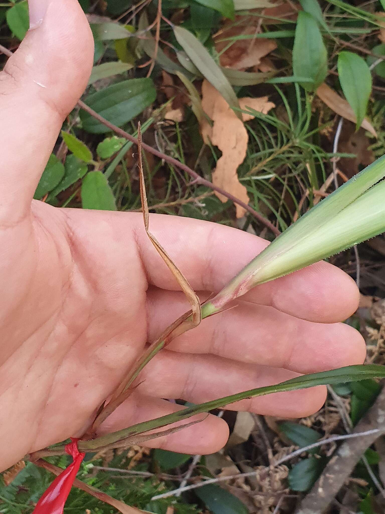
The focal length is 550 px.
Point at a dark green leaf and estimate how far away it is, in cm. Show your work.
Location: (309, 52)
Endpoints: (305, 13), (313, 89)
Span in the image = √((313 − 305)² + (89 − 13)²) = 76 px
True span ≈ 3.6 cm
Depth = focal length × true span / span in the image = 550 × 3.6 / 76 = 26.1 cm
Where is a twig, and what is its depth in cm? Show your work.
Location: (276, 464)
Endpoints: (151, 499), (379, 429)
Span in the image = √((379 − 151)² + (499 − 429)²) = 239 px
True span ≈ 11.6 cm
Depth = focal length × true span / span in the image = 550 × 11.6 / 239 = 26.7 cm
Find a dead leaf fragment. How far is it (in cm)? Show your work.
Location: (228, 138)
Endpoints: (209, 82), (236, 217)
Span in the image = √((236 − 209)² + (217 − 82)²) = 138 px
True span ≈ 6.9 cm
Depth = focal length × true span / span in the image = 550 × 6.9 / 138 = 27.5 cm
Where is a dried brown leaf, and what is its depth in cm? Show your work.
Location: (162, 252)
Endpoints: (137, 128), (195, 326)
Span in the image = √((195 − 137)² + (326 − 128)²) = 206 px
True span ≈ 6.8 cm
Depth = focal length × true span / span in the image = 550 × 6.8 / 206 = 18.2 cm
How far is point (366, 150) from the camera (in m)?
0.297
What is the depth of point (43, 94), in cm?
17.1
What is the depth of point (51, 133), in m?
0.175
